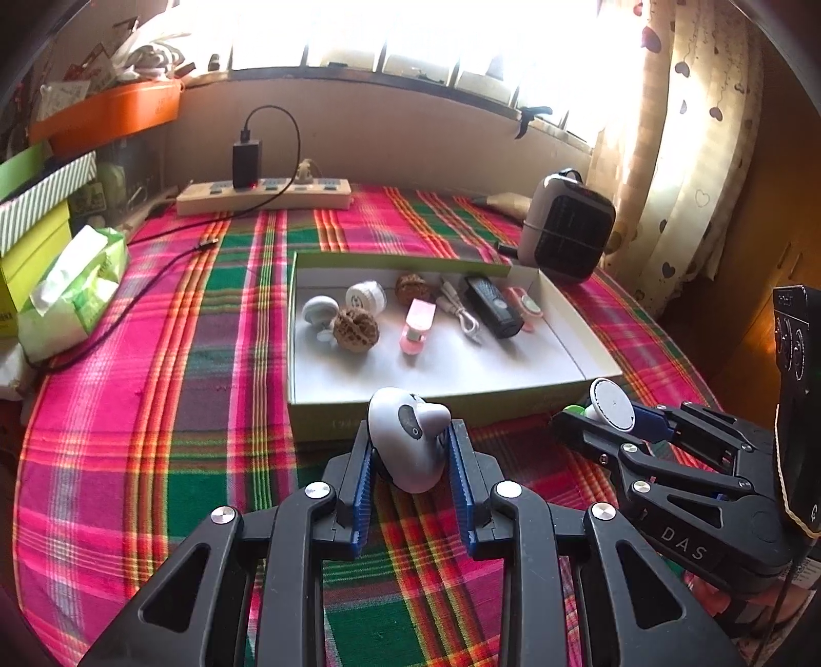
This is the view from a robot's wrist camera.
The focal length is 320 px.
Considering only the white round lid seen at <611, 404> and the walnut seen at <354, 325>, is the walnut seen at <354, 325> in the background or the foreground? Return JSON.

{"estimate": "the background"}

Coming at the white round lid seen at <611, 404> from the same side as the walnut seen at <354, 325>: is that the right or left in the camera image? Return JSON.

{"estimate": "left"}

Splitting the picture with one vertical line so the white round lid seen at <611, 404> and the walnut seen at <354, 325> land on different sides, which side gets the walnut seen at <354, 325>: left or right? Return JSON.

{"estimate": "left"}

